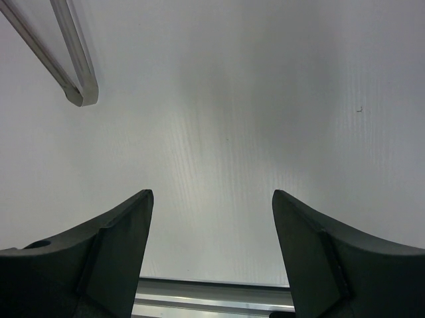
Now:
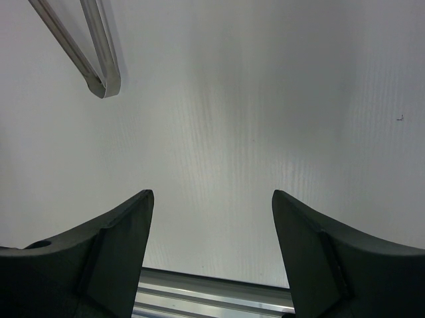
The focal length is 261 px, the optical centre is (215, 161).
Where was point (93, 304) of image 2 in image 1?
on the gripper
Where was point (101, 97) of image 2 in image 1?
[80, 105]
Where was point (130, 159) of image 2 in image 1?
[111, 166]
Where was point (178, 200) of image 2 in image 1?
[159, 204]
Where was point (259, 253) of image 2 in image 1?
[242, 251]
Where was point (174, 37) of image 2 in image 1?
[146, 46]
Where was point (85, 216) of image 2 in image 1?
[69, 227]
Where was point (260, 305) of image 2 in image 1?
[247, 306]
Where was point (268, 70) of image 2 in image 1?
[236, 72]
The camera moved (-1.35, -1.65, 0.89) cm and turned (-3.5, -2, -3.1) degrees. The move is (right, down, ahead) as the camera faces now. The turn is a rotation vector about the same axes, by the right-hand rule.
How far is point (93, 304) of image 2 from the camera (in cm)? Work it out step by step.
Same point in image 1: it moves with the camera, so can't triangulate
Depth by eye: about 7.8 cm
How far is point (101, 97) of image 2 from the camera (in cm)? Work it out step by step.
Same point in image 1: (80, 105)
Lens distortion: small
Corrected for the turn = (80, 105) rotated by (3.5, 2, 3.1) degrees = (93, 82)
Disparity in y = 82 - 97 = -15 px
Pixels from centre = 82 - 161 = -79 px
Depth = (focal length * move down - pixels from centre * move ahead) / disparity = (261 * (-1.65) - (-79) * 0.89) / (-15) = (-430.65 - (-70.31)) / (-15) = -360.34 / (-15) = 24.0 cm
